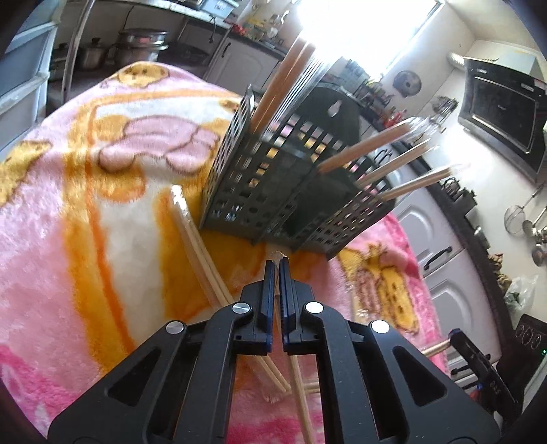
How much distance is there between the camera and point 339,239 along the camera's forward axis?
9.36 inches

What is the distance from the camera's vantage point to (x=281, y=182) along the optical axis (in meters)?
0.161

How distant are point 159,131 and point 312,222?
0.767 ft

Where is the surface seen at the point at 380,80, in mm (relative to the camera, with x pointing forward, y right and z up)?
(1491, 1021, 1307)

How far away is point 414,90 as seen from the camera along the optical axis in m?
1.444

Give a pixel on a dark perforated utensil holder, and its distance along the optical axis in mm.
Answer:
[274,191], 167 mm

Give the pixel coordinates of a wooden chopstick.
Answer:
[279, 254]

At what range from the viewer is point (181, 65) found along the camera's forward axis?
0.905 meters

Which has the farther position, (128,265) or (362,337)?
(128,265)

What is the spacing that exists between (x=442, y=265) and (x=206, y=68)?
1.706 m

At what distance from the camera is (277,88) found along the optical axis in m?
0.091

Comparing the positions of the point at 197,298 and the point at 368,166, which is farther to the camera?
the point at 368,166

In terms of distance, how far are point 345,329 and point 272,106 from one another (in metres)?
0.111

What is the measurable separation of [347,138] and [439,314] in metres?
0.619

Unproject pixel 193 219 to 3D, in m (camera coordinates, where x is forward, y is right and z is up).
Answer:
(0.191, -0.075, -0.002)

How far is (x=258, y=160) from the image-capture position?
0.464 feet

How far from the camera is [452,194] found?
89.4 cm

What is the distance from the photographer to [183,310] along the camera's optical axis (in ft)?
0.443

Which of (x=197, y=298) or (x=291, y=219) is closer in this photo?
(x=197, y=298)

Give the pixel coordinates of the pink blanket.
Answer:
[103, 191]
